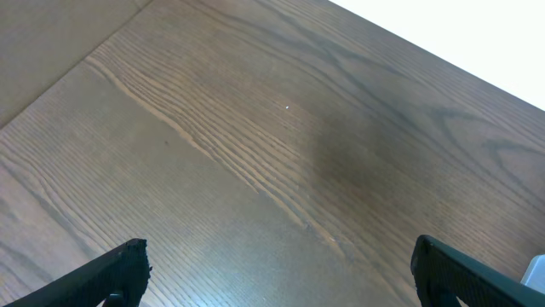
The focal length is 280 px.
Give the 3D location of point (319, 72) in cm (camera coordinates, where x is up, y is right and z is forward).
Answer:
(13.3, 7.4, 44.8)

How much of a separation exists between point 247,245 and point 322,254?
0.316ft

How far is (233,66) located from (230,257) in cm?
29.6

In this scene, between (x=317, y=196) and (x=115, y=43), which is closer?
(x=317, y=196)

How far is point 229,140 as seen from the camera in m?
0.408

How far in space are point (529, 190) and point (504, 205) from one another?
1.72 inches

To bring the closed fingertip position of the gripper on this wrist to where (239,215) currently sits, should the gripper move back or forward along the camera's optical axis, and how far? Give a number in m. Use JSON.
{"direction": "forward", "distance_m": 0.274}

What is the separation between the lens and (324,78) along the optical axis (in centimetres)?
44.4

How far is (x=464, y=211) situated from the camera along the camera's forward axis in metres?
0.367

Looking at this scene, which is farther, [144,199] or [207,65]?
[207,65]

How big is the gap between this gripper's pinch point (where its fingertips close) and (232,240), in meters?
0.280

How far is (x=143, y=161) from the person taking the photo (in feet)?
1.307

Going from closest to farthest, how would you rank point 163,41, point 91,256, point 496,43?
point 91,256 → point 496,43 → point 163,41

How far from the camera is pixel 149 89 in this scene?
0.441 meters

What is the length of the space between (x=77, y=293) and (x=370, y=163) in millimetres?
376

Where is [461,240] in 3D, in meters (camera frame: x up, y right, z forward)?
(-0.111, 0.242, 0.354)

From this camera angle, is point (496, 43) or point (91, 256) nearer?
point (91, 256)

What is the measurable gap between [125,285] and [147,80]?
0.429 meters

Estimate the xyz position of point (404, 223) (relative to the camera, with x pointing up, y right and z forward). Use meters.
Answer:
(-0.092, 0.171, 0.363)

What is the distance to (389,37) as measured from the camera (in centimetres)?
47.0

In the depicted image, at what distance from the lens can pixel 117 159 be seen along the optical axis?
400 mm

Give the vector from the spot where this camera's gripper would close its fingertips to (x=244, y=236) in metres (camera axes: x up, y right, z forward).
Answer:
(-0.073, -0.037, 0.264)

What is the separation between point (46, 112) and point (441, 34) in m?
0.624

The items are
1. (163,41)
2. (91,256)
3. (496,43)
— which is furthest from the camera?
(163,41)

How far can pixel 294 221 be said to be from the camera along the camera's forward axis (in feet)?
1.200

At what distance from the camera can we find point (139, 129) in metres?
0.417

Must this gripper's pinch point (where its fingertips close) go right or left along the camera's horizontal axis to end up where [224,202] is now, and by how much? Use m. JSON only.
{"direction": "left", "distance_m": 0.067}
